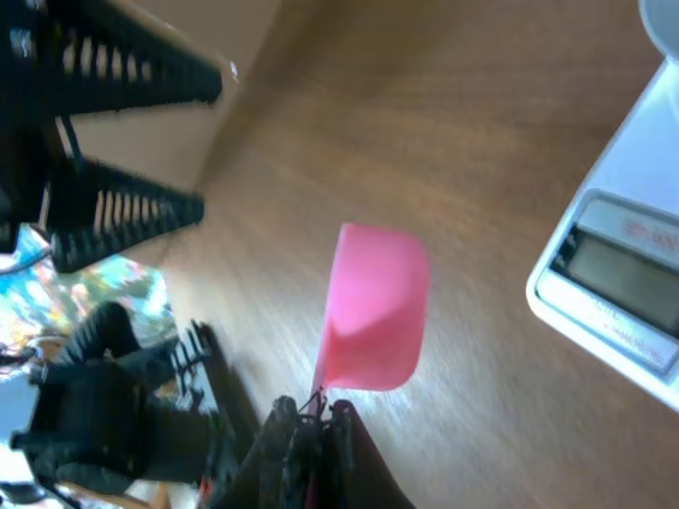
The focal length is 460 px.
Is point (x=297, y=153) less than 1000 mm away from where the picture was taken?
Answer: Yep
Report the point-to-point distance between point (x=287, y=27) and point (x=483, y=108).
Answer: 529 mm
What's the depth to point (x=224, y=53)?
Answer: 802 mm
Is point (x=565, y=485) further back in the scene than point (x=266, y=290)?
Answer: Nope
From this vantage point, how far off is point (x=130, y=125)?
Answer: 788 mm
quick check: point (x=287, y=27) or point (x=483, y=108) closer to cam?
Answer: Point (x=483, y=108)
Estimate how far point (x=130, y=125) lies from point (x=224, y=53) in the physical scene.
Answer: 208 mm
